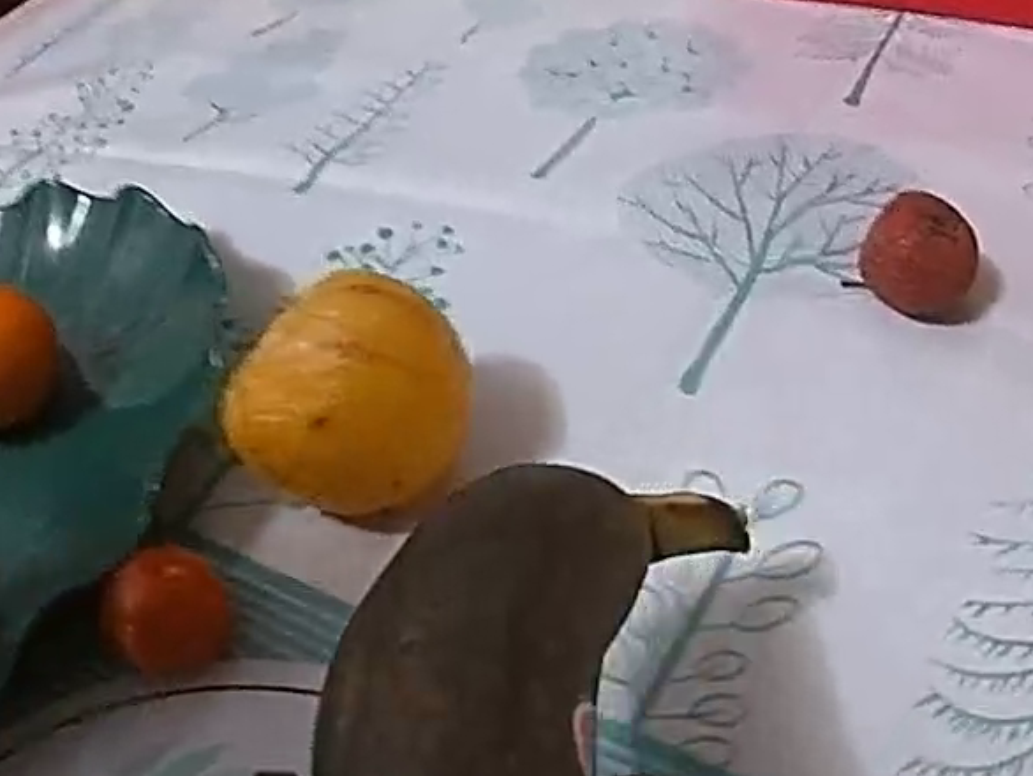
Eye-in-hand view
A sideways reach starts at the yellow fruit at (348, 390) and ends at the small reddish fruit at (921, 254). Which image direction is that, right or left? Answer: right
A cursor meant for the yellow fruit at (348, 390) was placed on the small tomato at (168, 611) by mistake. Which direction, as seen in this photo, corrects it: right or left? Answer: right
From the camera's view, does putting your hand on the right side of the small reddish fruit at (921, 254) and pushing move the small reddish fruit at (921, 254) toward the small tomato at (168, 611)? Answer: yes
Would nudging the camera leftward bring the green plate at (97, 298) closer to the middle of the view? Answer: yes
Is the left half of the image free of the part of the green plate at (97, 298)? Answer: no
